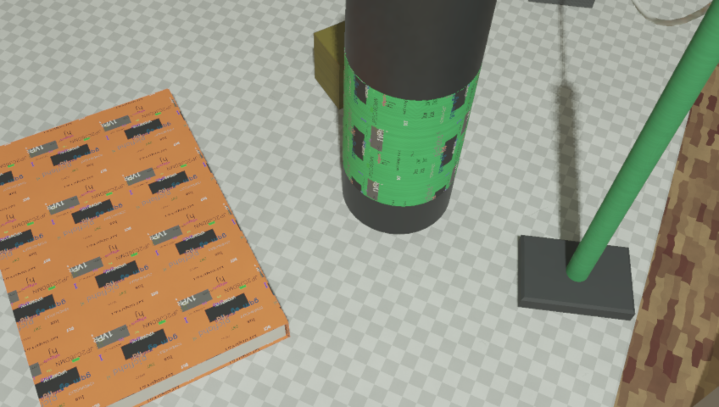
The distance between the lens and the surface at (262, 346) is 51.7 centimetres.
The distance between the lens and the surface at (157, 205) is 55.2 centimetres.
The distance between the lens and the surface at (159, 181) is 56.4 centimetres.
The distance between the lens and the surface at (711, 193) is 173.0 centimetres.
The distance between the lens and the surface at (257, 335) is 49.7 centimetres.
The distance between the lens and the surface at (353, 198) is 56.4 centimetres.
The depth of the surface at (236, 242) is 53.6 centimetres.
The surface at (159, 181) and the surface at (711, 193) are 152.2 centimetres apart.
